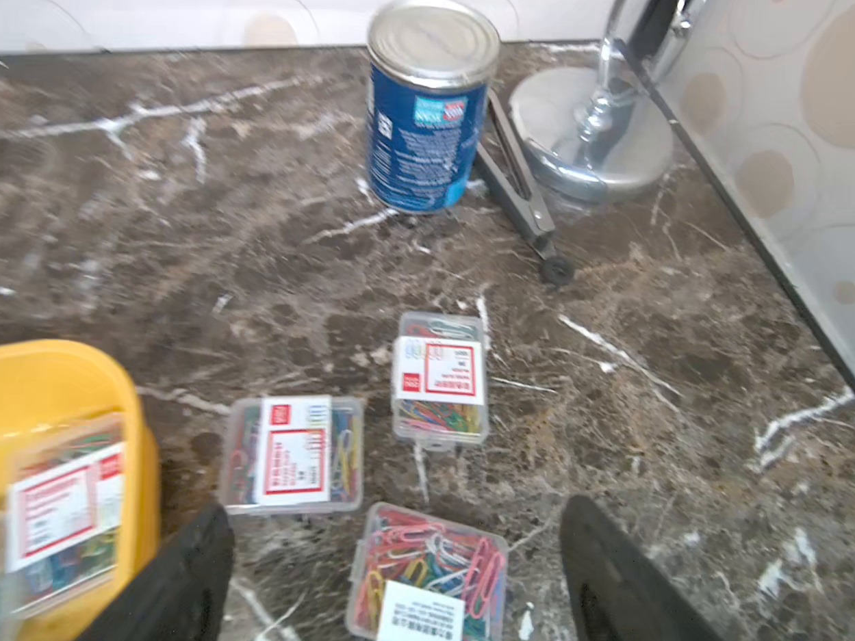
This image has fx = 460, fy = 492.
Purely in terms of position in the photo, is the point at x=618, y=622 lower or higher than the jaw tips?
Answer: In the photo, the point at x=618, y=622 appears lower than the jaw tips.
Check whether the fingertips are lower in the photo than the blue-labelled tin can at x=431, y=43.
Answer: Yes.
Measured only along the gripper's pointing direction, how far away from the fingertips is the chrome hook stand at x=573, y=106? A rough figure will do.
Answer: About 36 cm, forward only.
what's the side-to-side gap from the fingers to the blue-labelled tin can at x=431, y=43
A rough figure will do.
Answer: My estimate is 2 cm to the right.
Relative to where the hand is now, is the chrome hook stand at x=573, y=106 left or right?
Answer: I'd say right.
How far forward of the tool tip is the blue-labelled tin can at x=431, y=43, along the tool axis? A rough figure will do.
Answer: 25 cm from the fingertips.
